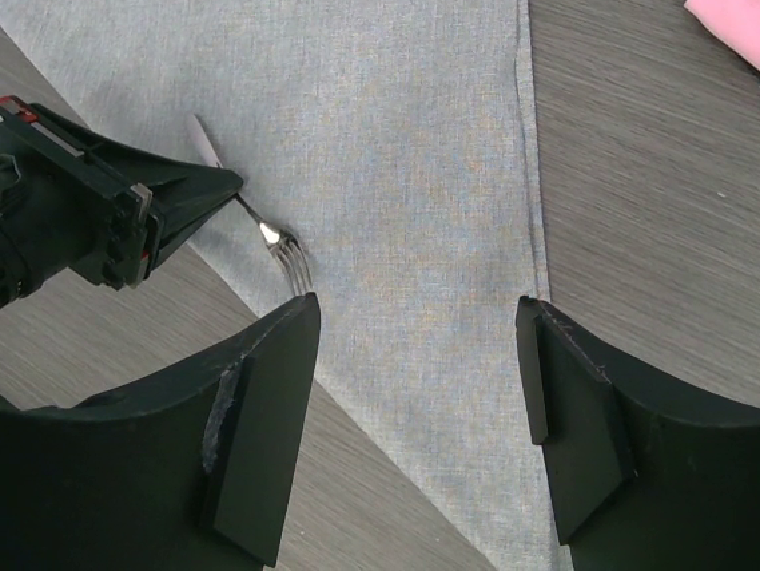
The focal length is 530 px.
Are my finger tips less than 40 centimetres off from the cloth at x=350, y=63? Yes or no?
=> Yes.
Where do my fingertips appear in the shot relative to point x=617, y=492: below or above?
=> Above.
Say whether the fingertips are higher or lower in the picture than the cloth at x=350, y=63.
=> Lower.
